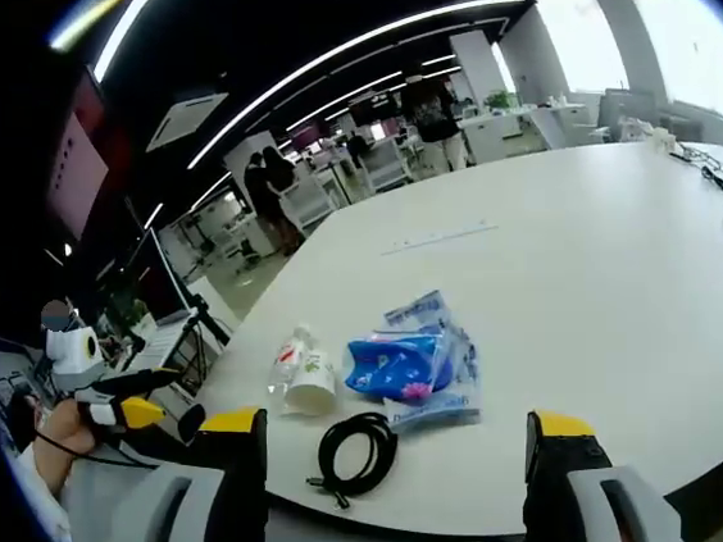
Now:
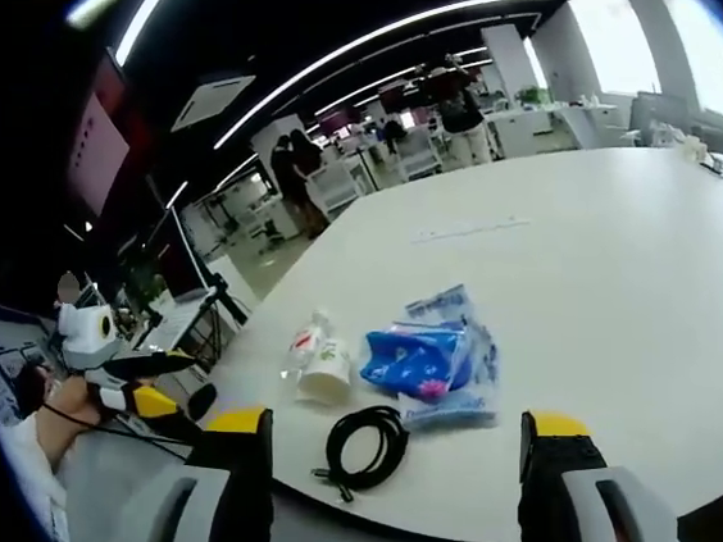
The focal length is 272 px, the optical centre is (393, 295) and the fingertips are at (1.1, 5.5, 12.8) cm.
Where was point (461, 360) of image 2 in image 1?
[442, 362]
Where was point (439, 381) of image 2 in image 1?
[421, 383]
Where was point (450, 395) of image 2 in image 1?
[434, 396]
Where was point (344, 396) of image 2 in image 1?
[331, 406]
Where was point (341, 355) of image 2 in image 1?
[325, 367]
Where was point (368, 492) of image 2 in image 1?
[363, 497]
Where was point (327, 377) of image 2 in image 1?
[313, 388]
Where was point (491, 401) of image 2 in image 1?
[474, 398]
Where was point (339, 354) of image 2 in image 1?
[323, 365]
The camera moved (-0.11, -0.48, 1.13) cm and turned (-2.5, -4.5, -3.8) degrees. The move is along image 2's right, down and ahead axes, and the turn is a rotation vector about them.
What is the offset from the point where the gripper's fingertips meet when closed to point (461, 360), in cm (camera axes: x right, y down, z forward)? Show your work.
Match in image 1: (442, 362)
Lens distortion: small
Corrected for the turn = (442, 362) rotated by (2.5, 4.5, 3.8) degrees = (460, 354)
Parallax in y = 354 - 360 = -6 px, too small to triangulate
Depth by eye ≈ 31.4 cm
Right of the camera ≈ 8.2 cm
Down from the camera ≈ 7.8 cm
Offset = (right, down, depth) - fingertips = (8.2, 7.8, 31.4) - (1.1, 5.5, 12.8) = (7.1, 2.3, 18.6) cm
Between the fingers? no
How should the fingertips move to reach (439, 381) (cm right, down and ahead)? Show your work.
Match in image 1: (421, 383)
Lens distortion: small
Corrected for the turn = (421, 383) rotated by (2.5, 4.5, 3.8) degrees = (437, 373)
Parallax in y = 373 - 381 = -8 px, too small to triangulate
Depth by eye ≈ 29.8 cm
Right of the camera ≈ 5.2 cm
Down from the camera ≈ 9.8 cm
Offset = (right, down, depth) - fingertips = (5.2, 9.8, 29.8) - (1.1, 5.5, 12.8) = (4.1, 4.3, 17.0) cm
Between the fingers? no
